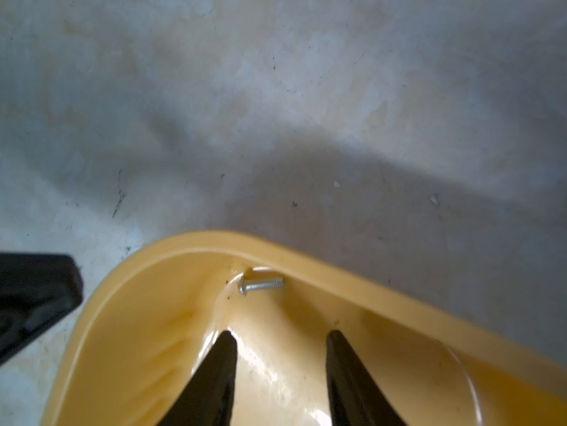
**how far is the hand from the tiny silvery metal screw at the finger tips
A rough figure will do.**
3 centimetres

